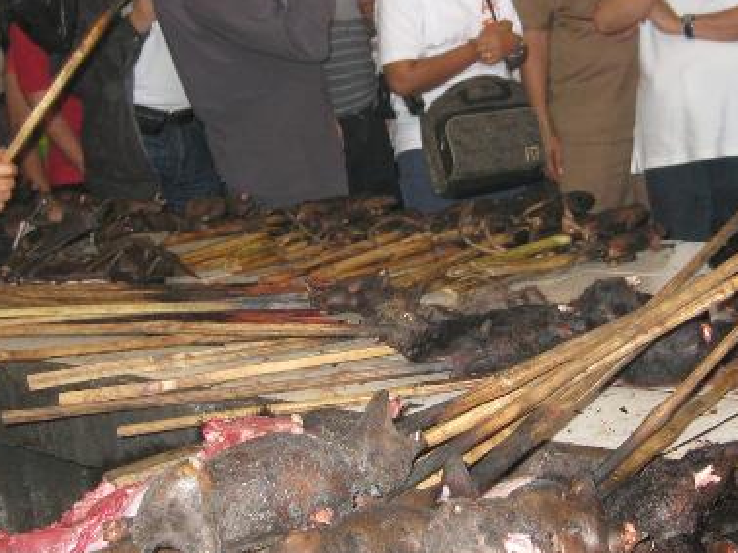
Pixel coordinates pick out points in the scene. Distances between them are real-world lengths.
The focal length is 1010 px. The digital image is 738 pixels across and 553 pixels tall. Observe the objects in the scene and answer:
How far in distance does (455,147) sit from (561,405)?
302 cm

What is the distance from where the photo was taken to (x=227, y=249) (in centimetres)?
431

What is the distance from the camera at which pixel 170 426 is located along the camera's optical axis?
8.00 ft

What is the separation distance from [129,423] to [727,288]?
1587 mm

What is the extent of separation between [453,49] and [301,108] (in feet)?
2.67

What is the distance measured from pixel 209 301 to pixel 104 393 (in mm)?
938

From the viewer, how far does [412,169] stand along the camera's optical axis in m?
5.24

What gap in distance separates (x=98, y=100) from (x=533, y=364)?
4.09 meters

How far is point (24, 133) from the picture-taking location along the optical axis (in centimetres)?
316

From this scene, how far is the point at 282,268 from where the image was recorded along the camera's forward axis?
3.99 meters

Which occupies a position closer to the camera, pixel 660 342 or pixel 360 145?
pixel 660 342

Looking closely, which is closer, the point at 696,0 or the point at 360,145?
the point at 696,0

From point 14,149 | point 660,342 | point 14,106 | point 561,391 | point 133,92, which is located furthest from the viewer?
point 14,106

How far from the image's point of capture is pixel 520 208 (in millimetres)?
4318

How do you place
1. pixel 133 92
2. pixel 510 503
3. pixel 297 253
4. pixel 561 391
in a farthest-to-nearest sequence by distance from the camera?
1. pixel 133 92
2. pixel 297 253
3. pixel 561 391
4. pixel 510 503

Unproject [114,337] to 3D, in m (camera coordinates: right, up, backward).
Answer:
(-0.77, -0.18, -3.12)

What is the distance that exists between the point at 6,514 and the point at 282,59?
2.39 m

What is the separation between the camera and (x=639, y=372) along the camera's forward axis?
2.41 metres

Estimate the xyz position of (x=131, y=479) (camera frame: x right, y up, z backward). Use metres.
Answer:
(-0.49, -0.42, -2.16)

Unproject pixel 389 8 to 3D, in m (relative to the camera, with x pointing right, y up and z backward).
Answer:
(0.10, 1.35, -4.99)

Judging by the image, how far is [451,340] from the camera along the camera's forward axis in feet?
8.90

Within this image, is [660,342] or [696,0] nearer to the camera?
[660,342]

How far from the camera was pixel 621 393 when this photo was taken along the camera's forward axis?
2.42 metres
